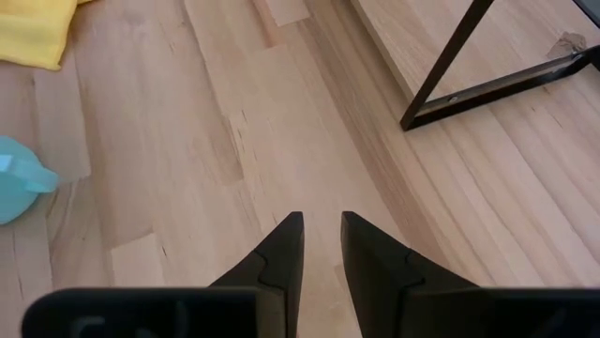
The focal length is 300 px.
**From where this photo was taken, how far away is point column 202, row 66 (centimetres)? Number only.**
33.7

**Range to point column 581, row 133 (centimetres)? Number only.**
29.9

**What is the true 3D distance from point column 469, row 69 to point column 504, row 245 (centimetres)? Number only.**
16.1

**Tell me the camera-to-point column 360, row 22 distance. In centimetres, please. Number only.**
35.5

